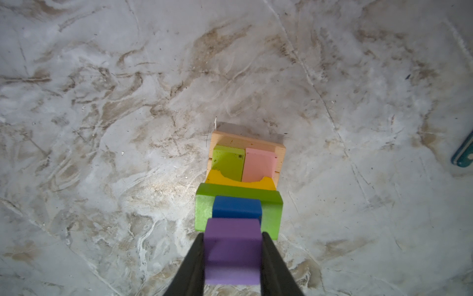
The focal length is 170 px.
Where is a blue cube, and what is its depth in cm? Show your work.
Pixel: (237, 207)
Edge pixels: (213, 205), (262, 212)
Size in the image = sqrt((262 - 213)^2 + (212 - 205)^2) = 49 px
Real size: about 3.0 cm
Distance from the camera = focal length * real size / size in the image = 170 * 3.0 / 49 = 10.4 cm
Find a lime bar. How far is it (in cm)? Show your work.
Pixel: (228, 164)
Edge pixels: (212, 160), (243, 165)
Size in the image = sqrt((243 - 212)^2 + (165 - 160)^2) = 31 px
Real size: about 2.9 cm
Distance from the camera = focal length * real size / size in the image = 170 * 2.9 / 31 = 15.9 cm
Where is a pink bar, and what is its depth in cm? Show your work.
Pixel: (258, 165)
Edge pixels: (243, 164), (274, 168)
Size in the image = sqrt((274 - 243)^2 + (168 - 164)^2) = 31 px
Real size: about 2.8 cm
Distance from the camera = focal length * real size / size in the image = 170 * 2.8 / 31 = 15.4 cm
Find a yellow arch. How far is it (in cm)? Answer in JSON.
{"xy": [243, 183], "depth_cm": 13.5}
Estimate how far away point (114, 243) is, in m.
0.22
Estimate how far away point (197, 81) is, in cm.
16.6
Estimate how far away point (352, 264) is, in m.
0.21
